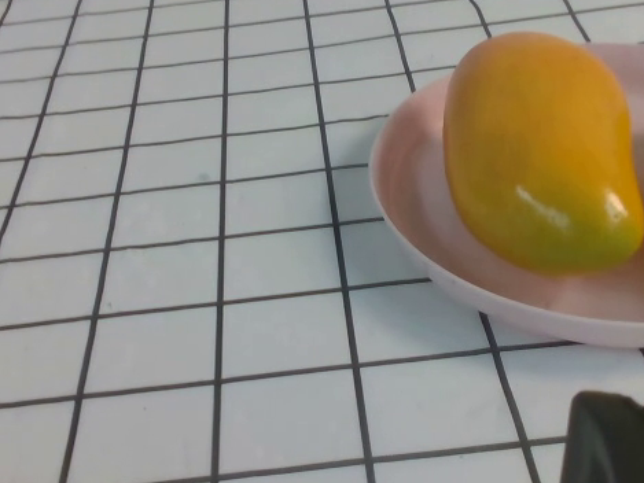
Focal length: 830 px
Prompt: Is the mango at x=538, y=152 nearer the camera than the pink plate at x=430, y=232 is?
Response: Yes.

Prompt: Do you think the surface at x=311, y=148 or the surface at x=341, y=336 is closer to the camera?
Response: The surface at x=341, y=336.

Prompt: Based on this photo, what's the distance between the mango at x=538, y=152 and the surface at x=290, y=221?
Response: 11 cm.

Prompt: For this image, determine the depth of the surface at x=15, y=380.
Response: 30 cm.

Prompt: How far away does the surface at x=138, y=469 sit from the point where this was shot?
Response: 26 cm.

Prompt: need distance the pink plate at x=430, y=232 to the surface at x=341, y=336
Response: 6 cm.

Prompt: Ranking the surface at x=492, y=147 and the surface at x=290, y=221 by distance from the camera, which comes out farther?
Response: The surface at x=290, y=221.

Prompt: How distant is the surface at x=81, y=305 from the surface at x=15, y=380?
Response: 4 cm.

